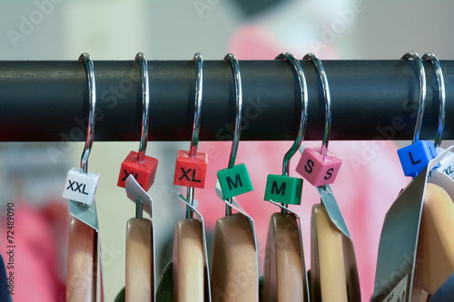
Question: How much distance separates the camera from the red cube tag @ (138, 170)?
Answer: Roughly 35.7 centimetres.

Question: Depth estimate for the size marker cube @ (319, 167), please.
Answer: Approximately 36.0 centimetres.

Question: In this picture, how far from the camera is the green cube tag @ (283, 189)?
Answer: Approximately 36.2 centimetres.

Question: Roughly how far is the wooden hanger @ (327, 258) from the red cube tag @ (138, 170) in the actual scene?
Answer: Estimated: 8.8 centimetres.

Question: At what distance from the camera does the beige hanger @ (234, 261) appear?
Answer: It's 34.4 centimetres away.

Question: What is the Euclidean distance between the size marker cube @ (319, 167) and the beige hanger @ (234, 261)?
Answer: About 5.6 centimetres.

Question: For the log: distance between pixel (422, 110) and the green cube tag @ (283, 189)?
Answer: The distance is about 6.9 centimetres.

